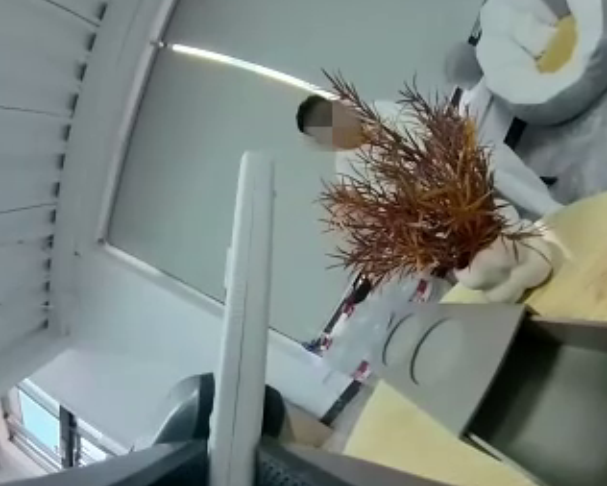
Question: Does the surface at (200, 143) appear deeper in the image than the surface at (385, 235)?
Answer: Yes

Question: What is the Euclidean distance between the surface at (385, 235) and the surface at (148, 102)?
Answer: The distance separating the surface at (385, 235) and the surface at (148, 102) is roughly 2.46 m.

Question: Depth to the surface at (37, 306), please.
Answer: The surface at (37, 306) lies at roughly 2.04 m from the camera.

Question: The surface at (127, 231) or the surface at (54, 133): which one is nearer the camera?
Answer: Measured from the camera, the closer of the surface at (127, 231) and the surface at (54, 133) is the surface at (54, 133).

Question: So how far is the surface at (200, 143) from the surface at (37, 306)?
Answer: The distance of the surface at (200, 143) from the surface at (37, 306) is about 2.23 m.

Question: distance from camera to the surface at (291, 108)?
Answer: From the look of it, the surface at (291, 108) is 2.02 m from the camera.

